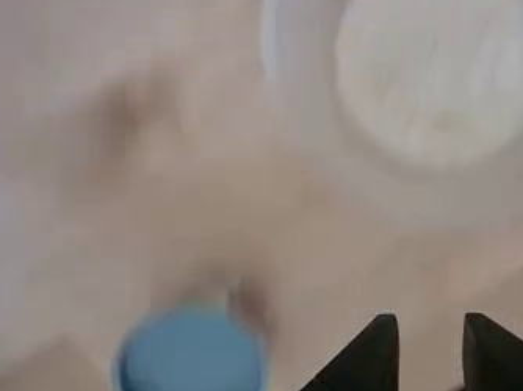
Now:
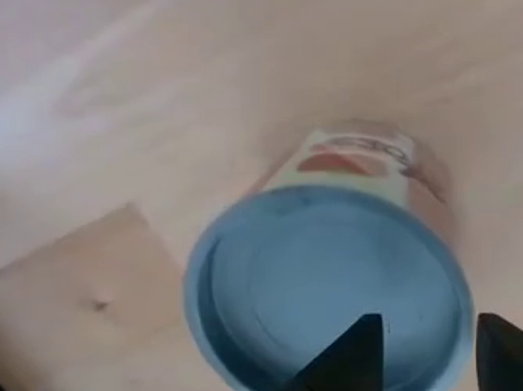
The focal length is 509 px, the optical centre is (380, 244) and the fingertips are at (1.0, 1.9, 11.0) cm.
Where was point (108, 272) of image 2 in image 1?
[47, 386]
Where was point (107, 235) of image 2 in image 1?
[45, 358]
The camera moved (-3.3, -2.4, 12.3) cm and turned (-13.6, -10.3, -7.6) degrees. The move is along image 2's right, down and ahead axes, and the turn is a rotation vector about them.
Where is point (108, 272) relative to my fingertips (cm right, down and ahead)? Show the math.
Match in image 1: (47, 386)
Lens distortion: too large to triangulate
Depth: about 18.6 cm
Right of the camera = (x - centre x) * depth / focal length = (108 - 380) * 18.6 / 509 = -9.9 cm
Down from the camera = (y - centre y) * depth / focal length = (272 - 244) * 18.6 / 509 = 1.0 cm
Offset = (right, down, depth) - fingertips = (-9.9, 1.0, 18.6) - (1.0, 1.9, 11.0) = (-10.9, -0.9, 7.6) cm
Would the fingertips close on that exact spot? no
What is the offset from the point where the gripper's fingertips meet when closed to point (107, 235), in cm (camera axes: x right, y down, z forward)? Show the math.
Match in image 1: (45, 358)
Lens distortion: too large to triangulate
Depth: about 17.8 cm
Right of the camera = (x - centre x) * depth / focal length = (107 - 380) * 17.8 / 509 = -9.5 cm
Down from the camera = (y - centre y) * depth / focal length = (235 - 244) * 17.8 / 509 = -0.3 cm
Offset = (right, down, depth) - fingertips = (-9.5, -0.3, 17.8) - (1.0, 1.9, 11.0) = (-10.5, -2.2, 6.8) cm
Would the fingertips close on that exact spot? no
